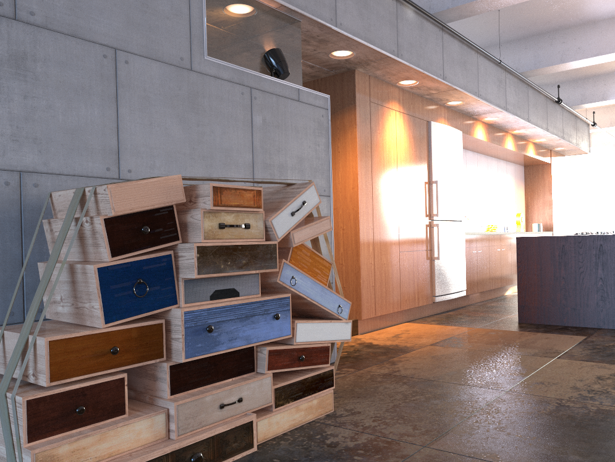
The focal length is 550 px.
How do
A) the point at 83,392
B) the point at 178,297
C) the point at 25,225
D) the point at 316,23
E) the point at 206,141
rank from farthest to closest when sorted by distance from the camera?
the point at 316,23 > the point at 206,141 > the point at 25,225 > the point at 178,297 > the point at 83,392

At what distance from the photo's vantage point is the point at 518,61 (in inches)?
327

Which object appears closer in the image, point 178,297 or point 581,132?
point 178,297

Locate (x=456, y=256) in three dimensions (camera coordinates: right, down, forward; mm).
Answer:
(1983, 345, 7204)

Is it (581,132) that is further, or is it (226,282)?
(581,132)

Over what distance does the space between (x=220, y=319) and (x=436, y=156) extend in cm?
499

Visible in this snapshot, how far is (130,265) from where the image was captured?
2230 mm

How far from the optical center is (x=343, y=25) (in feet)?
15.2

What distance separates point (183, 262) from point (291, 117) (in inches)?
77.8

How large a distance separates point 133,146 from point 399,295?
3886mm

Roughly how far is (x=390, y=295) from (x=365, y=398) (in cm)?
275

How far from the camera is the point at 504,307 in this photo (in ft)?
24.3

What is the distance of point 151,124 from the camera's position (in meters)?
3.14

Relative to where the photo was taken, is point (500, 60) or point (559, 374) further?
point (500, 60)

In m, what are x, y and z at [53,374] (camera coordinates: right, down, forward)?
(-0.90, 0.51, 1.98)

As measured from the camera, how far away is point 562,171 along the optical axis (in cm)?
1161

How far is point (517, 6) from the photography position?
712cm

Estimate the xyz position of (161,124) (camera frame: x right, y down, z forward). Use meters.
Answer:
(-0.84, -0.61, 3.19)

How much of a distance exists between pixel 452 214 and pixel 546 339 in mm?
2503

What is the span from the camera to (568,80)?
10531mm

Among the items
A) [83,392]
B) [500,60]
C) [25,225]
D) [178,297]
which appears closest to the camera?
[83,392]

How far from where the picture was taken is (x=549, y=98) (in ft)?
30.5

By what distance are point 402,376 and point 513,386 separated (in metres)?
0.75
